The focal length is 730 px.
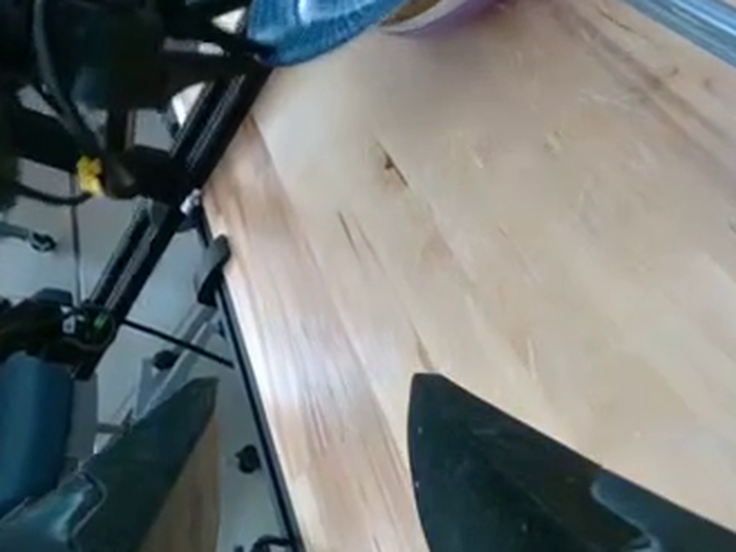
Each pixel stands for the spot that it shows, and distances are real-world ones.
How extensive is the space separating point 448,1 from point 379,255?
0.148 m

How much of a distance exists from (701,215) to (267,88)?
413mm

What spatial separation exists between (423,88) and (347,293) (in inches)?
5.29

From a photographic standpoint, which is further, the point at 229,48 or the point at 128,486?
the point at 229,48

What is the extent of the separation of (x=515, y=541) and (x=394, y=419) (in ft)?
1.085

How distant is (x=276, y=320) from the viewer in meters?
0.521

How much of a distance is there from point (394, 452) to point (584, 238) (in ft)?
0.488

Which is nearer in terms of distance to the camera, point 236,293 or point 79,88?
point 79,88

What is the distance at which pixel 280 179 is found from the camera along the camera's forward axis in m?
0.565

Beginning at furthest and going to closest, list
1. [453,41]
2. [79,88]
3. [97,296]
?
[97,296] → [453,41] → [79,88]

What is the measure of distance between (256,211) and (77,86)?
0.764 ft

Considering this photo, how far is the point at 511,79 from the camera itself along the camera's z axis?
40.0cm

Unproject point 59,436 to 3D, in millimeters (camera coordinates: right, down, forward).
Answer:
(-660, 346, 1479)

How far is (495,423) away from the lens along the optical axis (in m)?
0.091

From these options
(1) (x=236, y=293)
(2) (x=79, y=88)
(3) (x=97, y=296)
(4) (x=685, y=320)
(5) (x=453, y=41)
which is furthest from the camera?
(3) (x=97, y=296)

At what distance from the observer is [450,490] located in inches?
3.63

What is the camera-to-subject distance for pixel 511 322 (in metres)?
0.359

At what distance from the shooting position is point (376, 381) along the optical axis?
0.421m

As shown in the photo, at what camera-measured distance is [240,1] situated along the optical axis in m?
0.487

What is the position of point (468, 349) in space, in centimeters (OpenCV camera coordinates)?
(4.9, 3.7, 37.6)

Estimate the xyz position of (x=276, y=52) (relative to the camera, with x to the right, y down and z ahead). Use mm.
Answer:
(-57, -137, 443)

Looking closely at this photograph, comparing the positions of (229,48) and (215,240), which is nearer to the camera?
(229,48)

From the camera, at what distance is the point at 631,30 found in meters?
0.349
